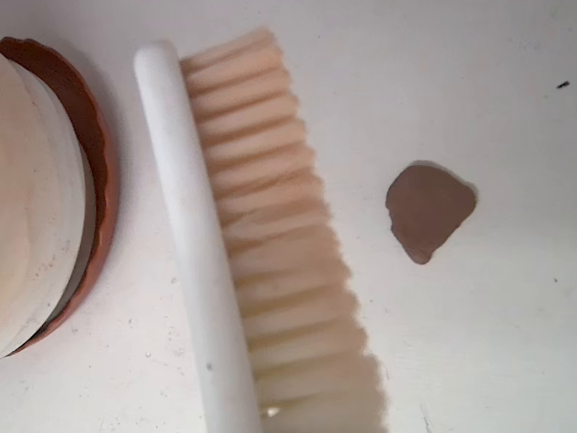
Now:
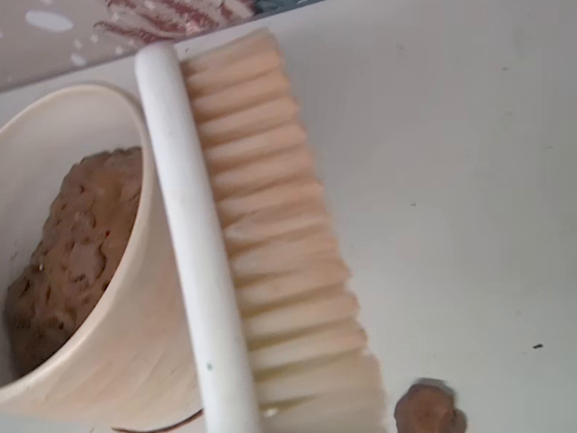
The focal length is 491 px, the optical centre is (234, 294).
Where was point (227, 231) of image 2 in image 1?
moved
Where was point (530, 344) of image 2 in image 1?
[552, 85]
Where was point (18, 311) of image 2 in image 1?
out of view
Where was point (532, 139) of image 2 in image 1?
out of view
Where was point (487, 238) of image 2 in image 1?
out of view
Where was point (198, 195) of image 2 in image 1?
moved
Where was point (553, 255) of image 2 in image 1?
out of view
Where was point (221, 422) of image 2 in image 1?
moved
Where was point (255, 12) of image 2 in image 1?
out of view
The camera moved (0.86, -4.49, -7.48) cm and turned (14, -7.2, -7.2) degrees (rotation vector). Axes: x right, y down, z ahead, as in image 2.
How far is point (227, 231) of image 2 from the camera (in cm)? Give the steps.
In image 1: it moved, so can't triangulate
Estimated depth ≈ 9.0 cm
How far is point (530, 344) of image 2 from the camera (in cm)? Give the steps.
In image 1: (552, 85)
Lens distortion: small, but non-square pixels can throw off triangulation
Estimated depth ≈ 30.8 cm
